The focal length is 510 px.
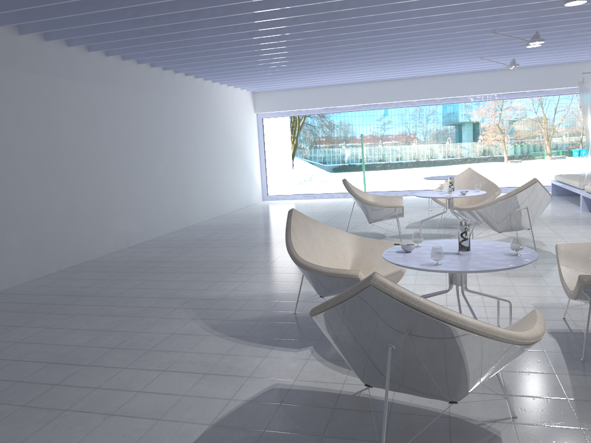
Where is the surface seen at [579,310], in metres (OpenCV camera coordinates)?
(1.86, 0.59, 3.36)

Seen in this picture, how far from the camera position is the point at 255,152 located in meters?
11.6

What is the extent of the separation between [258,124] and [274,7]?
22.9 ft

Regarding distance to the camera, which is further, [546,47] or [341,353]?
[546,47]

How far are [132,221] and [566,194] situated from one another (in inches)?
302

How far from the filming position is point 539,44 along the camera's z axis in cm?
624

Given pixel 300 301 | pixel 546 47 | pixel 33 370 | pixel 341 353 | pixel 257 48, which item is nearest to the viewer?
pixel 341 353

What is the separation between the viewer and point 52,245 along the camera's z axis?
5.51 m

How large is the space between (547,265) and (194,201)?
574 cm

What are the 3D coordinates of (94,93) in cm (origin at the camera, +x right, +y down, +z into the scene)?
(-244, -156, 623)

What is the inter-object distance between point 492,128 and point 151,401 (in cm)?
1119

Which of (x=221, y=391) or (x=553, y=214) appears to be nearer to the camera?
(x=221, y=391)

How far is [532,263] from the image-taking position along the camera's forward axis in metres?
4.66

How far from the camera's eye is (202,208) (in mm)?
8968

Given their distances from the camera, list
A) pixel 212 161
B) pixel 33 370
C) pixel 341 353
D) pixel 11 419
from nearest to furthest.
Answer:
1. pixel 341 353
2. pixel 11 419
3. pixel 33 370
4. pixel 212 161

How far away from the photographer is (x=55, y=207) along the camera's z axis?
5565mm

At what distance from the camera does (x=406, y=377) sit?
1854mm

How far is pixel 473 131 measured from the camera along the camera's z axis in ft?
39.4

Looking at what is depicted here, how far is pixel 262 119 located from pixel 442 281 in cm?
820

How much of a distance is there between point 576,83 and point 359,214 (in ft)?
16.7

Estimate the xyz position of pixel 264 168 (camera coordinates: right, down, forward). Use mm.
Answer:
(-726, -1220, 11821)

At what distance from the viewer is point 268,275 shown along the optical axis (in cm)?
481

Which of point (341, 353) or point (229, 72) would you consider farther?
point (229, 72)
